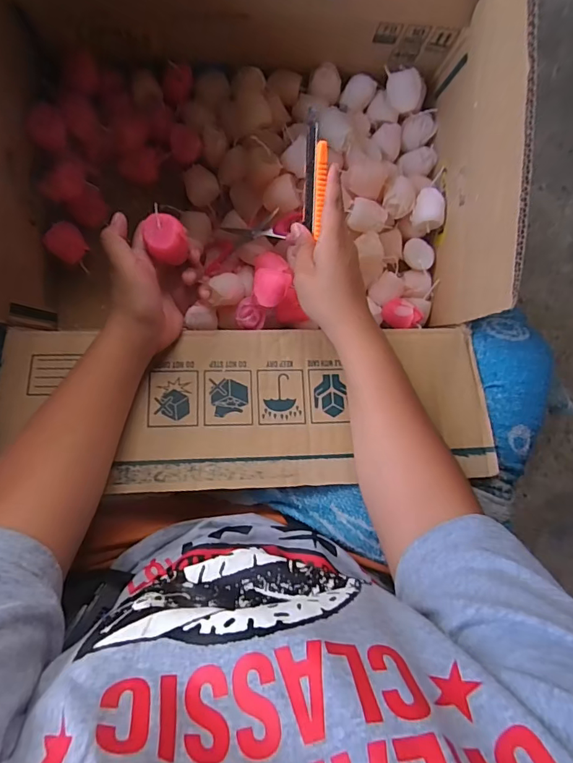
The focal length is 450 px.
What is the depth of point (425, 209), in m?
0.500
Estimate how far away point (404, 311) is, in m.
0.510
